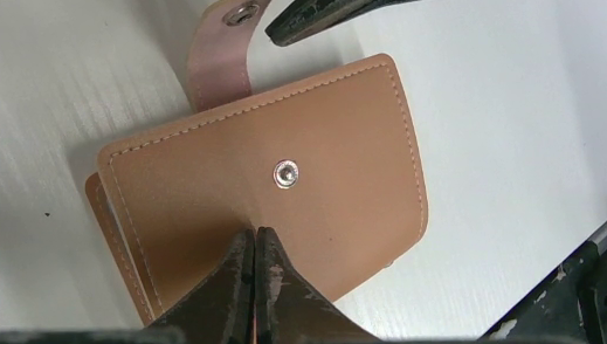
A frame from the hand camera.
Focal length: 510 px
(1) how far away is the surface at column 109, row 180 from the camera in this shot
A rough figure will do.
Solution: I'd estimate 13 cm.
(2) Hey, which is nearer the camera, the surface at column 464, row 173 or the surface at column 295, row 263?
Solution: The surface at column 295, row 263 is closer.
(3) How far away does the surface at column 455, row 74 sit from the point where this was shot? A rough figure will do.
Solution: About 23 cm from the camera.
